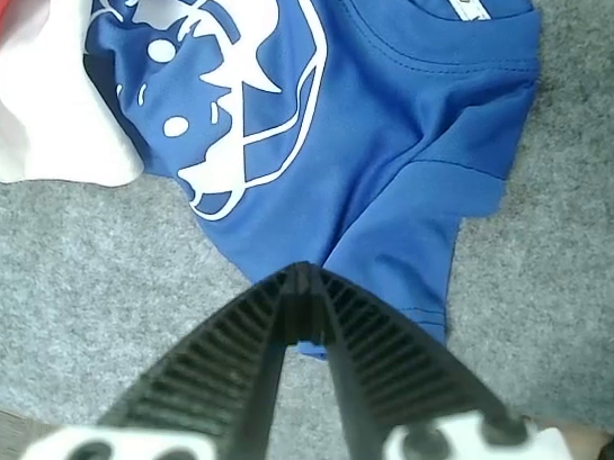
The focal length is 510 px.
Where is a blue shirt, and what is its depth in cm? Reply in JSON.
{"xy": [398, 124], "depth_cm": 22.2}
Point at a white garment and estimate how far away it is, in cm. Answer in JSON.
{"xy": [47, 88], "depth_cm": 21.9}
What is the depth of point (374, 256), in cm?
22.9
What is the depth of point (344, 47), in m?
0.221
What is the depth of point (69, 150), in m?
0.239
